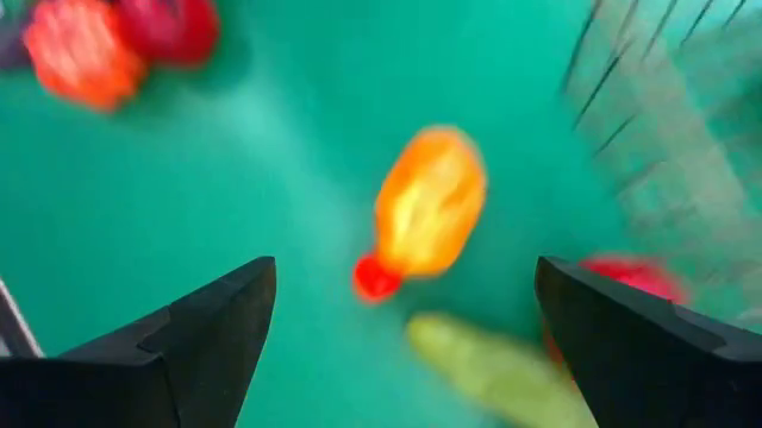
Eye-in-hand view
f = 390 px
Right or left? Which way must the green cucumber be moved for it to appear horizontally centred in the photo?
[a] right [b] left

b

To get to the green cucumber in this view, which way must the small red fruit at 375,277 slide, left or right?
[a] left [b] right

b

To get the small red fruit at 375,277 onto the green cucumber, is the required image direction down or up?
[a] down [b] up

a

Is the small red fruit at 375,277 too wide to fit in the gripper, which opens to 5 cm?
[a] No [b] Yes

a

